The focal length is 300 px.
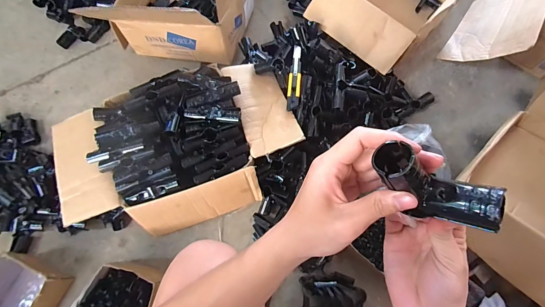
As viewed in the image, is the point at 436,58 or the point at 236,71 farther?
the point at 436,58

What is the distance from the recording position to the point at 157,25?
0.813m

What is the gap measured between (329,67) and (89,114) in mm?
610

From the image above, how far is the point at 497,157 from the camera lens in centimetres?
74.3

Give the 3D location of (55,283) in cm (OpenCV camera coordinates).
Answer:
(-49.3, 29.8, 69.8)

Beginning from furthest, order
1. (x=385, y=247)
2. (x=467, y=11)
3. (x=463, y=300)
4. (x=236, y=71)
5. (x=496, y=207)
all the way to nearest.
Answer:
(x=467, y=11), (x=236, y=71), (x=385, y=247), (x=463, y=300), (x=496, y=207)

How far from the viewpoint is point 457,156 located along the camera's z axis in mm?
818

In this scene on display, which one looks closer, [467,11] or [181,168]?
[181,168]

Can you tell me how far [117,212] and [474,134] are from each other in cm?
102.6

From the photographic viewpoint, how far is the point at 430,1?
967mm

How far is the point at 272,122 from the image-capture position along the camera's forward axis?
0.743m

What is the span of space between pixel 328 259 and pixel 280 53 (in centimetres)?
55.8

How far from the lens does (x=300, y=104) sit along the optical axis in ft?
2.495

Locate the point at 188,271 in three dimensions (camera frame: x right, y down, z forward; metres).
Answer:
(-0.101, 0.143, 0.364)

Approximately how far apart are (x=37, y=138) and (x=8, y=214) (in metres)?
0.217

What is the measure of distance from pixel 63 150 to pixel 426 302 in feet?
2.602

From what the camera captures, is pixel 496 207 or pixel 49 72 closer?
pixel 496 207

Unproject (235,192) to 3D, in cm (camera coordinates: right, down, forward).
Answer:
(-9.0, 9.7, 73.3)

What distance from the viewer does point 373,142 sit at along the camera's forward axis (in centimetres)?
23.7

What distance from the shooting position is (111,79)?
0.935 m

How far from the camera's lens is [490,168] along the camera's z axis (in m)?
0.731

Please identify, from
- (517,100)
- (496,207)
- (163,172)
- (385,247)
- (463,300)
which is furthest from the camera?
(517,100)

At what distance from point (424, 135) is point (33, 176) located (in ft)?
3.277
